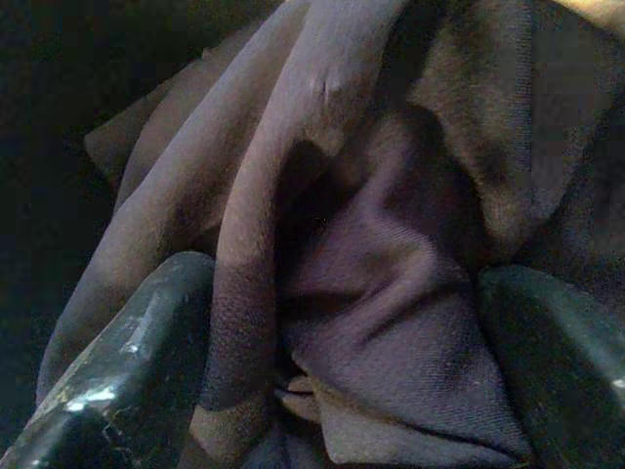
**Question:** Estimate how far from the lens pixel (209, 193) is. (Unit: cm) Leave out the unit.
**Answer:** 9.1

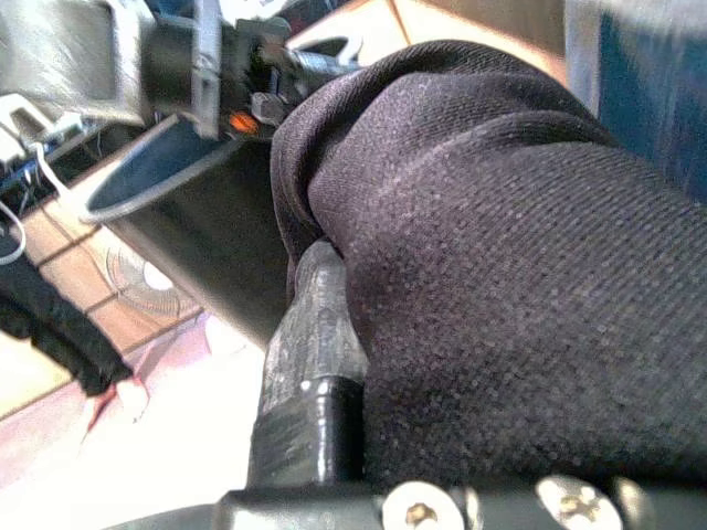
**Question:** Estimate how far from the lens pixel (689, 320) is. (Unit: cm) Leave out the unit.
**Answer:** 6.3

